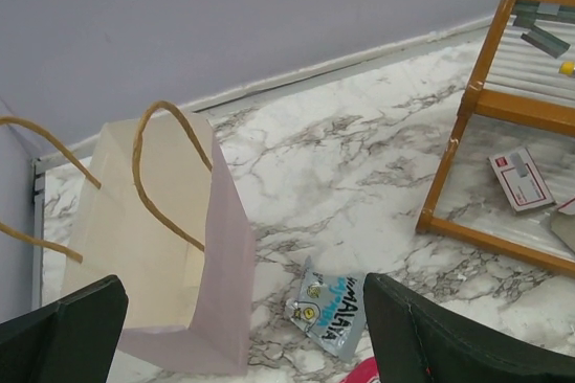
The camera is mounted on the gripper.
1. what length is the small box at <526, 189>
about 6.7 centimeters
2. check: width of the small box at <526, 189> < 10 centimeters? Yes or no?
yes
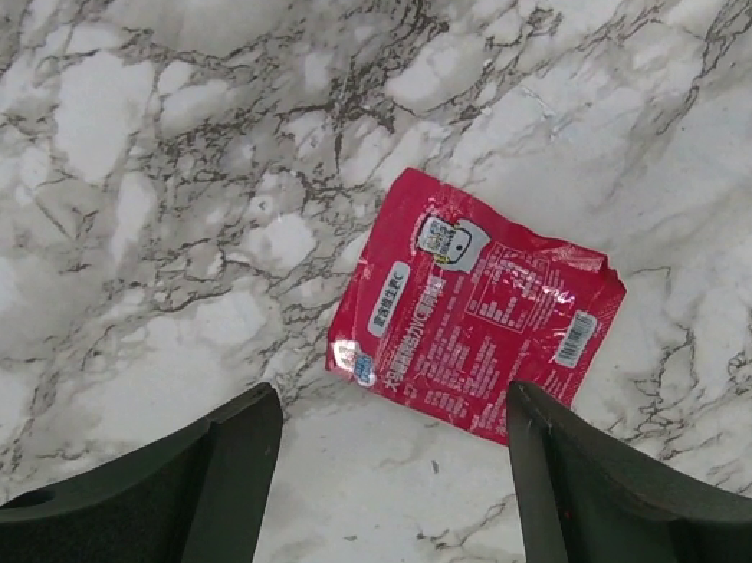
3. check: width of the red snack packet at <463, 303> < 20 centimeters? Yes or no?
yes
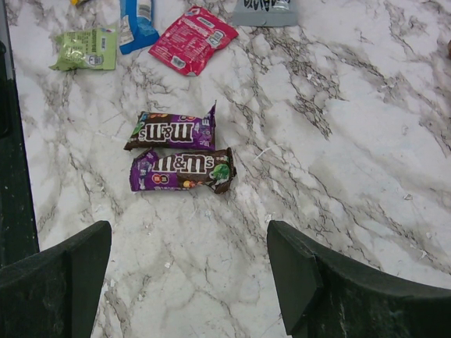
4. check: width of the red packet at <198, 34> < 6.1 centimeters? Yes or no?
no
